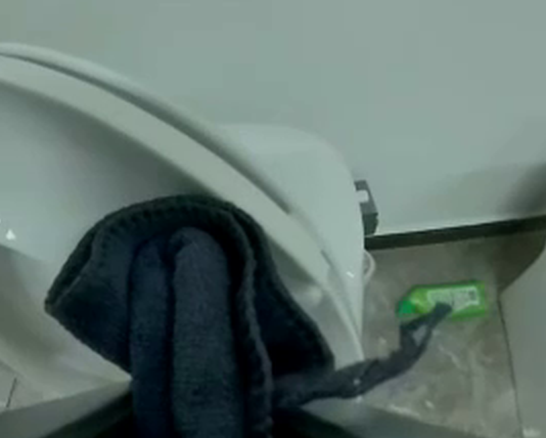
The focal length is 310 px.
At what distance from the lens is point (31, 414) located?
0.184 ft

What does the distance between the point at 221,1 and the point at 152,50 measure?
0.11 m

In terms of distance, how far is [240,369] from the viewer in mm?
82

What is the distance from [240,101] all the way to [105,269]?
0.40 m

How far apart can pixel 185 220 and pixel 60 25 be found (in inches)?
15.08

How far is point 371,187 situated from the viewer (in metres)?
0.63

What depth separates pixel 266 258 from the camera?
0.318ft

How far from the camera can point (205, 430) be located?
0.07 meters

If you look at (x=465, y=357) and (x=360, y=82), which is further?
(x=465, y=357)

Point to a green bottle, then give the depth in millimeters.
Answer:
(448,295), 766 millimeters

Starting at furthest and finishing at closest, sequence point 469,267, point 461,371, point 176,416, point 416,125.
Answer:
point 469,267 > point 461,371 > point 416,125 > point 176,416

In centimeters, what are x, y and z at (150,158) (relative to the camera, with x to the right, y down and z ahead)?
(-4.0, -2.0, 9.5)

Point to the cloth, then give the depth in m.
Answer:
(191, 326), 0.081 m

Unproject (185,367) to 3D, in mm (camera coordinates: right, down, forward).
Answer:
(-22, 40, 76)

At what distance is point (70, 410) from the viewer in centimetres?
6.4

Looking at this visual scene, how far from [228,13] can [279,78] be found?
11.4cm

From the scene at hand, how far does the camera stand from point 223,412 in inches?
2.88

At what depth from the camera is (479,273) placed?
82.0 cm

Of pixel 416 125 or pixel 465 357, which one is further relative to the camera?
pixel 465 357
